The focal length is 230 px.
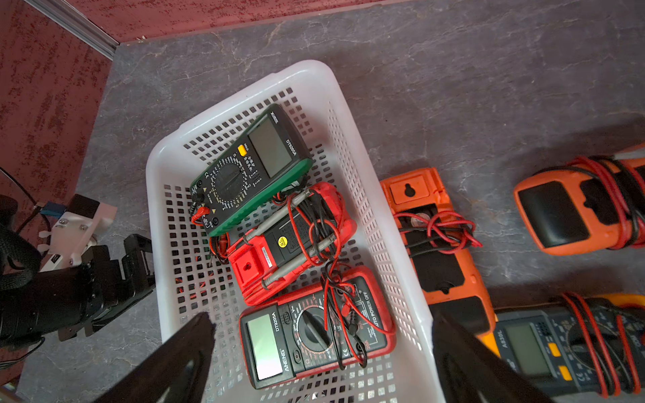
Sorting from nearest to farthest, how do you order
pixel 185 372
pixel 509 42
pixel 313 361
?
pixel 185 372 → pixel 313 361 → pixel 509 42

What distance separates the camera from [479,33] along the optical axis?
31.5cm

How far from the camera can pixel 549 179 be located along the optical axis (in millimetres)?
227

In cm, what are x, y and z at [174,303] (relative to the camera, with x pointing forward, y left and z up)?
(25.5, 16.4, -11.2)

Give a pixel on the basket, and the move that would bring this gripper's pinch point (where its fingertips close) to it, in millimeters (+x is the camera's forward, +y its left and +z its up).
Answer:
[155,227], offset (178, 198, 16)

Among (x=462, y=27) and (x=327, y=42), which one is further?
(x=327, y=42)

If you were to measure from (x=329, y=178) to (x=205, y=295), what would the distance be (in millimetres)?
219

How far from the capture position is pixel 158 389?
67 millimetres

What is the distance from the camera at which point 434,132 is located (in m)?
0.308

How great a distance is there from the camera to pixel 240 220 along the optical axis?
0.298 metres

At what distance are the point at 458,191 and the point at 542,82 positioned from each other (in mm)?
164

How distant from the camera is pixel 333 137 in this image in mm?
298

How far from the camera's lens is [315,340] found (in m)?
0.259

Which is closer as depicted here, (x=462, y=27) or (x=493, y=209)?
(x=493, y=209)

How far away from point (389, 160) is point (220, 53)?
0.384m

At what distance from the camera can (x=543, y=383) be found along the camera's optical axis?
207 millimetres

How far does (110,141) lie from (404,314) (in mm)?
629

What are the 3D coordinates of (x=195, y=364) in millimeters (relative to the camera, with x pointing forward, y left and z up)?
(85, 47, -59)
